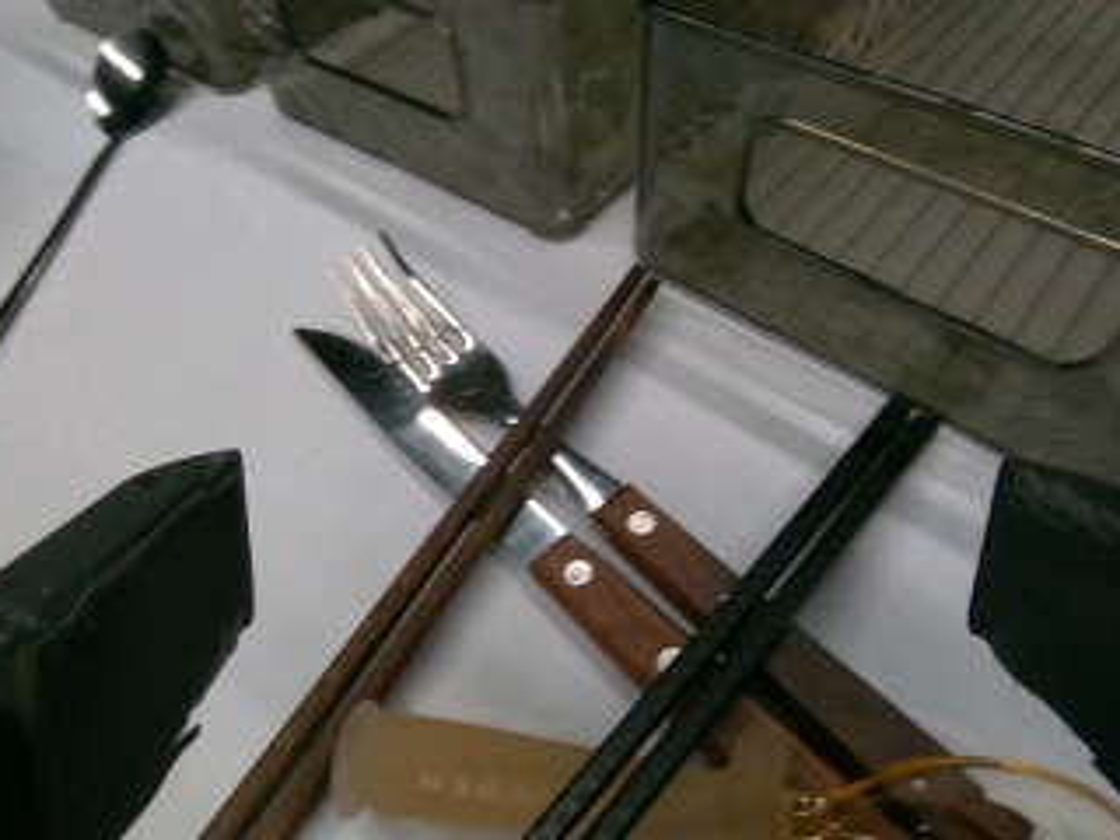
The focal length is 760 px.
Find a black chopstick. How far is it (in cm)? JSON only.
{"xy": [750, 621], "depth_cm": 15.4}
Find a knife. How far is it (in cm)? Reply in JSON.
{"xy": [617, 617], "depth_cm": 15.7}
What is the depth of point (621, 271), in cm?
22.9
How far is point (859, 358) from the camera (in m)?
0.19
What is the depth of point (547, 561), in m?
0.17
